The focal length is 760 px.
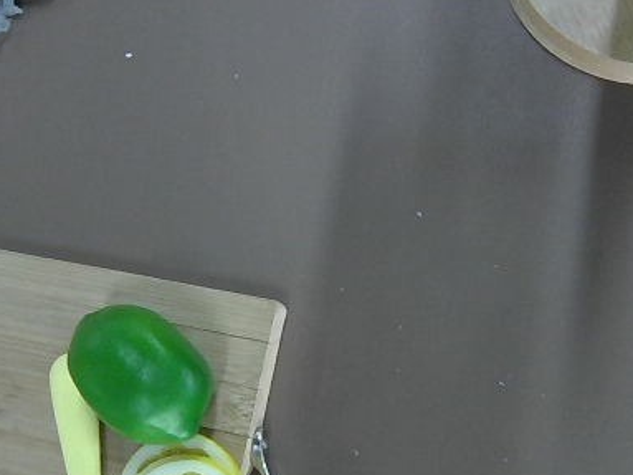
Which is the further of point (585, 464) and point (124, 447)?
point (124, 447)

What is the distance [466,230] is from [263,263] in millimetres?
103

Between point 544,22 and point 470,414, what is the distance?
197mm

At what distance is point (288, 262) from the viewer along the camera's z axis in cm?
38.7

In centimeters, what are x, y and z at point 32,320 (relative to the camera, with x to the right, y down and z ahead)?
(-13.9, 4.1, 39.0)

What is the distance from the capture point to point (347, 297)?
1.237 ft

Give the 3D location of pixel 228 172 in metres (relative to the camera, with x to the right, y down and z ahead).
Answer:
(-0.045, -0.033, 0.405)

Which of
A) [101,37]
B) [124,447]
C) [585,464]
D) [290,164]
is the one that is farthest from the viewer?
[101,37]

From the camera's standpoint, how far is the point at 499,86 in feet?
1.27

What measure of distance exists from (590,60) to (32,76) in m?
0.30

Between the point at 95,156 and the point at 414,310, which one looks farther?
the point at 95,156

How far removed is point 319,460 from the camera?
36.1cm

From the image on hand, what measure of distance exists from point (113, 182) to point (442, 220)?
0.17m

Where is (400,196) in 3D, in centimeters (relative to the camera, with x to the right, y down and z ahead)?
(4.2, -2.1, 38.3)

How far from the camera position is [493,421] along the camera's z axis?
13.74 inches

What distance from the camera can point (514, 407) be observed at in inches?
13.71

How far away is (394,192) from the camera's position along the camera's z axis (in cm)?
38.4

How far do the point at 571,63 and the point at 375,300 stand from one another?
0.505ft

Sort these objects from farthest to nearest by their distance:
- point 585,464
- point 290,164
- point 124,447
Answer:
1. point 290,164
2. point 124,447
3. point 585,464

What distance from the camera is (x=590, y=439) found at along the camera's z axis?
0.34 metres

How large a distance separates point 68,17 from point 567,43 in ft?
0.89

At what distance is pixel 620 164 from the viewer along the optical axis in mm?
364
